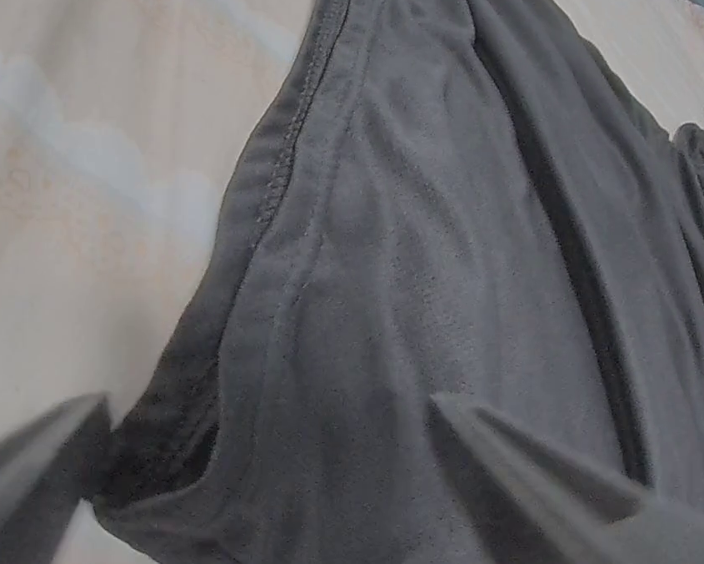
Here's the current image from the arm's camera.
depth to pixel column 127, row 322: 95 millimeters
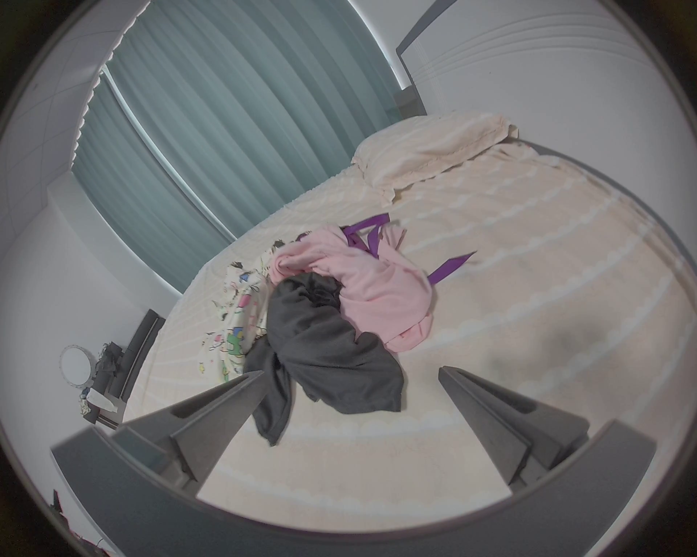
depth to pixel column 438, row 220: 300 millimeters
